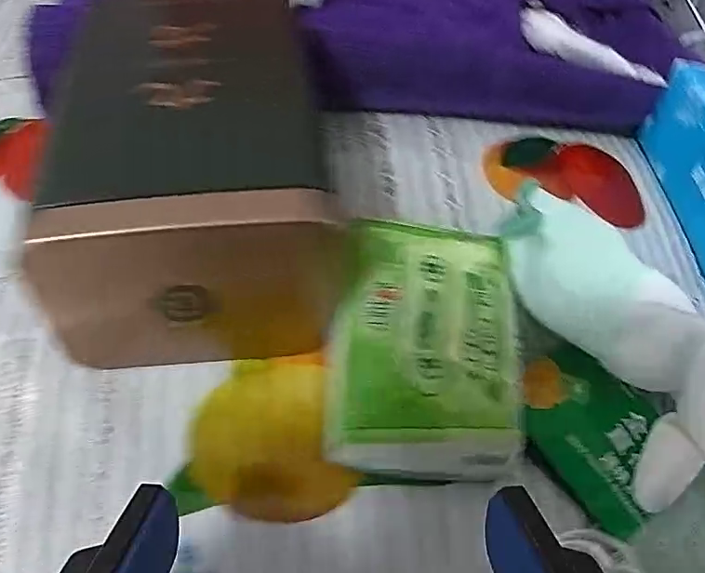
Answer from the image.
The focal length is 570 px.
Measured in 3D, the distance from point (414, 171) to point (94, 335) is 14.0 centimeters.
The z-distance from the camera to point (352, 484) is 15.3 centimeters.
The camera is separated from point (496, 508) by 10.4 centimeters.
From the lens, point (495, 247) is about 17.4 centimeters away.
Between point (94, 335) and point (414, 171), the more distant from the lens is point (414, 171).
